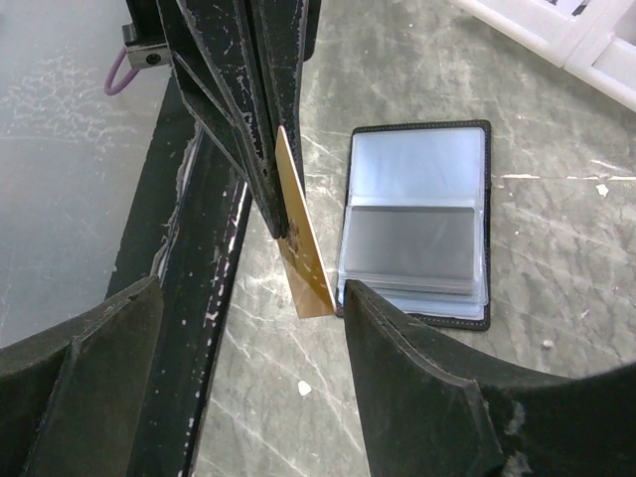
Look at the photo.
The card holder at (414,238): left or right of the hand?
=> right
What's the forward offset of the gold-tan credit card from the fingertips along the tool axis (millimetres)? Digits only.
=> 6
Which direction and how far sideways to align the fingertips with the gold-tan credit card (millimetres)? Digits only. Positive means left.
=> -18
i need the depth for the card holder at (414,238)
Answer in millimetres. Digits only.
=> 304
